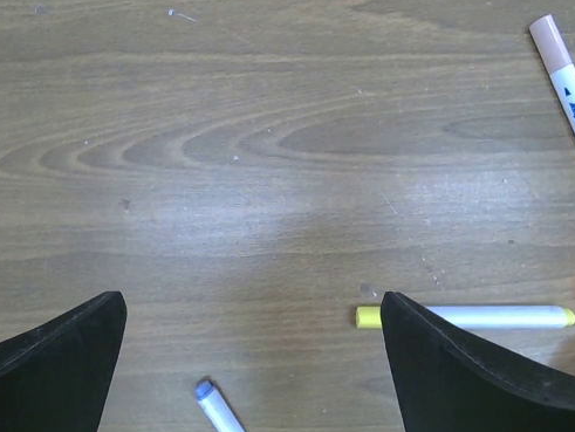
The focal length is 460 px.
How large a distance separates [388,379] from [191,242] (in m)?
0.142

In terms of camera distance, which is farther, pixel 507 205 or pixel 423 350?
pixel 507 205

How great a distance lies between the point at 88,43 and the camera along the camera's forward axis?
274 mm

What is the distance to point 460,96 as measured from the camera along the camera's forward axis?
0.273 m

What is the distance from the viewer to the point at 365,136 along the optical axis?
10.72 inches

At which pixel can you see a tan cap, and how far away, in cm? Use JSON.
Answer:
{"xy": [553, 45], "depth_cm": 26.6}

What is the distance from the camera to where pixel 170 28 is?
275mm

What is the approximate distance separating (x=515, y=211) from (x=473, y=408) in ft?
0.706

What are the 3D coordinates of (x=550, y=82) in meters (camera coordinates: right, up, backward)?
(0.152, 0.077, -0.274)

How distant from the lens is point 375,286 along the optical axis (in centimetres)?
26.9

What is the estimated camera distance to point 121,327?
5.68 inches

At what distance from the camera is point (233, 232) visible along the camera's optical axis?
0.270 m

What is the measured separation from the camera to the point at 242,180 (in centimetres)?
27.1

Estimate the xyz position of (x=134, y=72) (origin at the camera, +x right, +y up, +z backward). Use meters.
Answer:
(-0.091, 0.085, -0.274)

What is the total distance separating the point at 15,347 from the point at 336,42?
9.37 inches

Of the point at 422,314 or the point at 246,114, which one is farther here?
the point at 246,114

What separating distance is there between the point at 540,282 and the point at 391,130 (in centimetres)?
12.4
